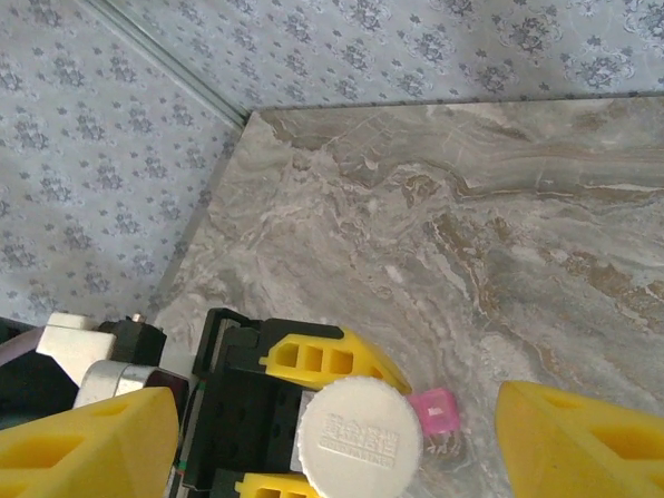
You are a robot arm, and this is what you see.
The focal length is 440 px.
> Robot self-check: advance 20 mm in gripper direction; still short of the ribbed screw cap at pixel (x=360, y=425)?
Yes.
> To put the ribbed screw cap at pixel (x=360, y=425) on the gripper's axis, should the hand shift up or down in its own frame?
Down.
